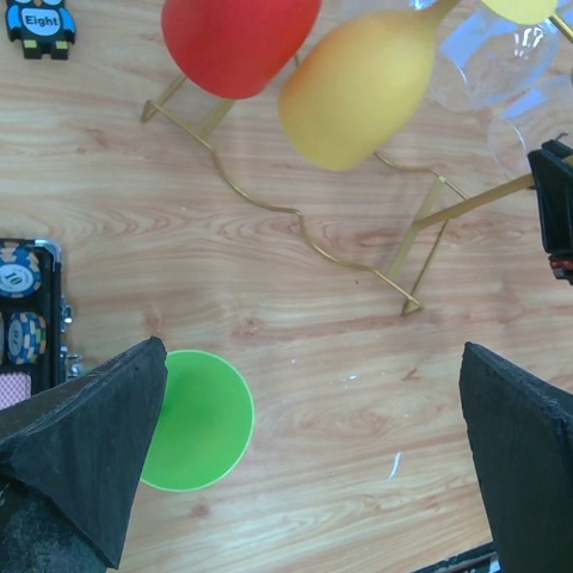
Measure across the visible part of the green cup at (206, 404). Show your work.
Actual size ≈ 8.1 cm
Opposite edges: (189, 490), (217, 356)
Apparent size = √((217 - 189)² + (490 - 356)²) = 137 px
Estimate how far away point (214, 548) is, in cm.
45.9
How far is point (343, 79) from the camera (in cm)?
31.0
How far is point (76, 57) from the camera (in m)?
0.475
